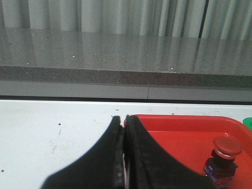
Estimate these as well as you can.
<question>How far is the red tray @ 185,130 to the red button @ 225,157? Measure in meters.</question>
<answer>0.155m</answer>
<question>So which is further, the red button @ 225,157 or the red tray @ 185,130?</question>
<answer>The red tray</answer>
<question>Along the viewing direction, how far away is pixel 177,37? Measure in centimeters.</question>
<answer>113.2cm</answer>
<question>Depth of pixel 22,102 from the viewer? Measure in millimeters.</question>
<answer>514mm</answer>
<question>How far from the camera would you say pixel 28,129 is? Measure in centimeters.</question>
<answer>41.2cm</answer>
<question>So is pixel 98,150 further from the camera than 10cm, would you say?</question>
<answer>No</answer>
